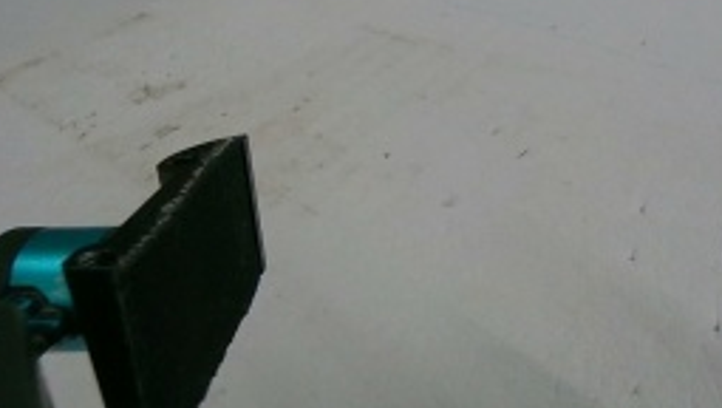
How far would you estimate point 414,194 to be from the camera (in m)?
0.188

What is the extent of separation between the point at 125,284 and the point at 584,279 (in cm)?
11.9

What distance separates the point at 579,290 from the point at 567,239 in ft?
0.060

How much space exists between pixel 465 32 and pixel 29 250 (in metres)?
0.214

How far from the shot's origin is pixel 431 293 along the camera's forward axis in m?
0.160

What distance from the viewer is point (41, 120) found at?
0.818ft

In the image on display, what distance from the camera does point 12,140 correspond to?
0.793 feet

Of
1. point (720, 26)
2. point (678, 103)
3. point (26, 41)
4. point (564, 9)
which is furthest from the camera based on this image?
point (26, 41)

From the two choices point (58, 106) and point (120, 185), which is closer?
point (120, 185)

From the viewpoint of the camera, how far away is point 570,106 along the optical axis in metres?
0.210

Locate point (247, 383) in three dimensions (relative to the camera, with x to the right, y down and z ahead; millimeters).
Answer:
(-26, 42, 148)

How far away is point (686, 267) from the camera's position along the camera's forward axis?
0.497 ft

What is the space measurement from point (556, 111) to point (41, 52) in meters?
0.228

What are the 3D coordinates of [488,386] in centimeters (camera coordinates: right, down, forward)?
(2.9, 4.1, 13.7)

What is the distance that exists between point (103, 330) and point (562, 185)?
14.3cm

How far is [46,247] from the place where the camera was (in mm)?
80

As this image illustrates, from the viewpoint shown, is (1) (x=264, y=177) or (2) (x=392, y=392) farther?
(1) (x=264, y=177)

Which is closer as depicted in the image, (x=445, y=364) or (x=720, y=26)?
(x=445, y=364)

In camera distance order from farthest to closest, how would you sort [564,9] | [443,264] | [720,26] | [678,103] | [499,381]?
1. [564,9]
2. [720,26]
3. [678,103]
4. [443,264]
5. [499,381]

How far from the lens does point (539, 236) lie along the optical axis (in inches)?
6.59

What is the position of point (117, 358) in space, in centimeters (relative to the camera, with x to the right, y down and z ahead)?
(-2.6, 1.7, 7.2)

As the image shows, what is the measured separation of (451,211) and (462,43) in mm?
100

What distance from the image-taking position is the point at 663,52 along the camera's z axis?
0.228m
